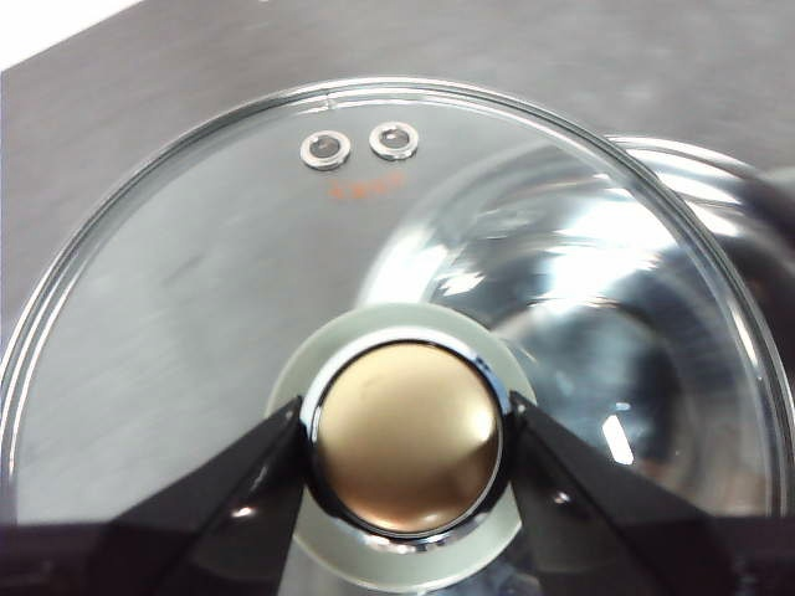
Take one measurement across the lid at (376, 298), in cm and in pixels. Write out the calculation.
Actual size ≈ 21.5 cm
Edge pixels: (30, 303), (745, 294)
Size in pixels = √((745 - 30)² + (303 - 294)²) = 715 px
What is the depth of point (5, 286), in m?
0.409
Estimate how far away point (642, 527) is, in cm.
7.0
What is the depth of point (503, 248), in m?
0.192
